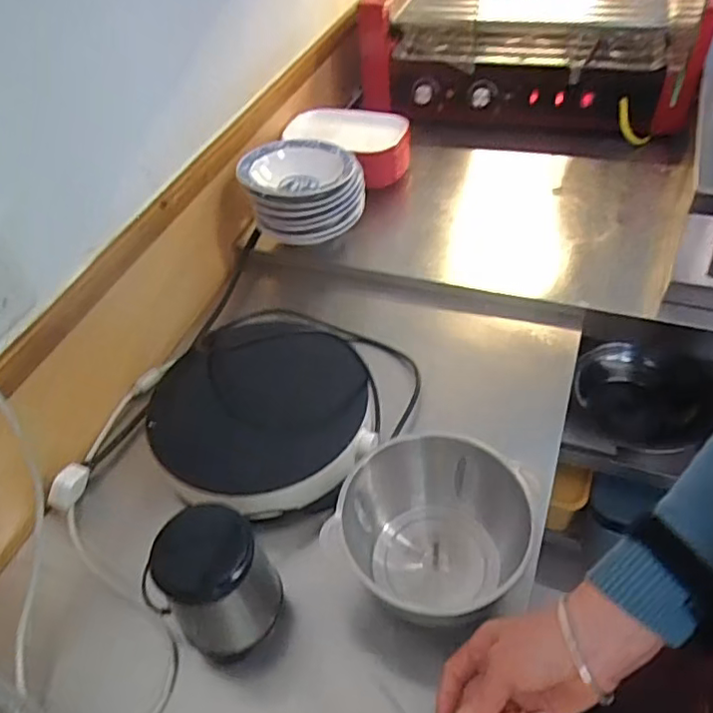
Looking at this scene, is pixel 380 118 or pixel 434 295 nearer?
pixel 434 295

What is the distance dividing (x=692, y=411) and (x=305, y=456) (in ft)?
2.291

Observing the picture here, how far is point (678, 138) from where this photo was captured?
103.3 centimetres

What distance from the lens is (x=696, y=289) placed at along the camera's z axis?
2.528 feet

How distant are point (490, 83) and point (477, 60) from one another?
73 mm

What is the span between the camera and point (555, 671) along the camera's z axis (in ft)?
1.345

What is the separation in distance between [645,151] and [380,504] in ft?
2.663

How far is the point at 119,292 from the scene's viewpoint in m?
1.007

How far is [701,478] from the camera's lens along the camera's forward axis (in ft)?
1.335

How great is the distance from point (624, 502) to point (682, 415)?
0.599ft

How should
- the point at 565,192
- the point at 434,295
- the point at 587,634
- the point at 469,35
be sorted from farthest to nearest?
the point at 469,35
the point at 565,192
the point at 434,295
the point at 587,634

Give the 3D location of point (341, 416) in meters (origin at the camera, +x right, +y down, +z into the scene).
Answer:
(-0.019, 0.073, 0.736)

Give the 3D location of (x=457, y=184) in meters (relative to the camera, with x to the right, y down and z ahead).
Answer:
(0.172, -0.293, 1.039)

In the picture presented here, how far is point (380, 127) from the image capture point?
41.61 inches

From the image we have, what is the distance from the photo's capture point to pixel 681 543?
39.2 cm

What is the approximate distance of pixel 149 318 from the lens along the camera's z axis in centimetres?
104.9

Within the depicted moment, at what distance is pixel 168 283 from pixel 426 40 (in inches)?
25.87

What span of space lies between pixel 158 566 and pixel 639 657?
0.358 m

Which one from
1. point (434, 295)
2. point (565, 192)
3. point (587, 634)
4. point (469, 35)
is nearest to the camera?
point (587, 634)

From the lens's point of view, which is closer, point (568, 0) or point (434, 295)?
point (434, 295)

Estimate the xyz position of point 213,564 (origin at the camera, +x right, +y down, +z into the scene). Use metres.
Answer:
(-0.118, 0.173, 0.493)

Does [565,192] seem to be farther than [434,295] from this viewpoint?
Yes

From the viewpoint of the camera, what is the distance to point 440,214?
0.986 m
